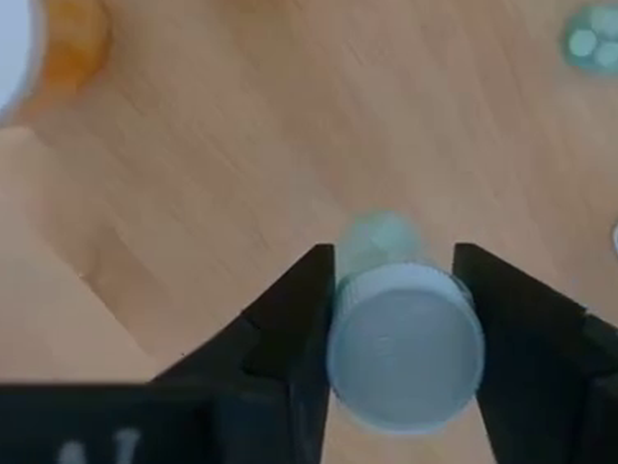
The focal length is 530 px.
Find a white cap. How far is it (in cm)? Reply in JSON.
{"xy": [405, 343], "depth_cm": 8.4}
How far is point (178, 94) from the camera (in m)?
0.16
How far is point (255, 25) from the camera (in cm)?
15.8
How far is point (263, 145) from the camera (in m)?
0.17
